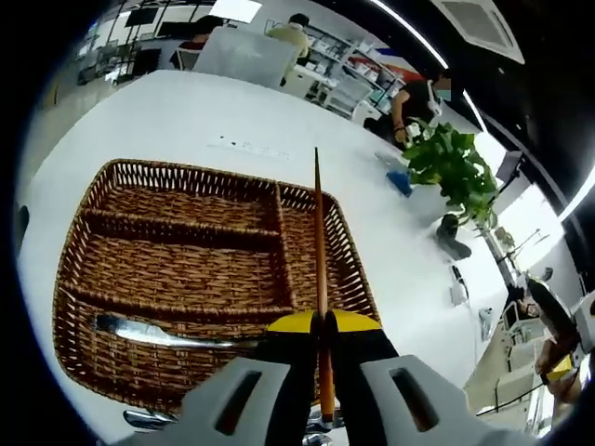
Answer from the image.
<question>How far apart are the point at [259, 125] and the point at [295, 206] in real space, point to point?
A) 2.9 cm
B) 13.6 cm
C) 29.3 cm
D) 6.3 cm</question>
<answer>C</answer>
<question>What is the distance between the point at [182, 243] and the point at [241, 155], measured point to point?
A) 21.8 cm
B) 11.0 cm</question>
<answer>A</answer>
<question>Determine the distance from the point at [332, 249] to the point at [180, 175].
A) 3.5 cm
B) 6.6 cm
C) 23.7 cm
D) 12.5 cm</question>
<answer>C</answer>
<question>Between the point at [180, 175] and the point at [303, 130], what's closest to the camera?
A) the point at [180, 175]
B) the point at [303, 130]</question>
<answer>A</answer>
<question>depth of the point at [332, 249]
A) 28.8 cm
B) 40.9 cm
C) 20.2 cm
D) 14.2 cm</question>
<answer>A</answer>
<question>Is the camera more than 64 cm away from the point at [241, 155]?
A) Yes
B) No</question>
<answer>B</answer>
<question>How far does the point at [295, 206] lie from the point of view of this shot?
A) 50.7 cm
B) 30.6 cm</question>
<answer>B</answer>
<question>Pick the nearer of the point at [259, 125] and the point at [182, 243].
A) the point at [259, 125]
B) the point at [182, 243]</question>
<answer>B</answer>
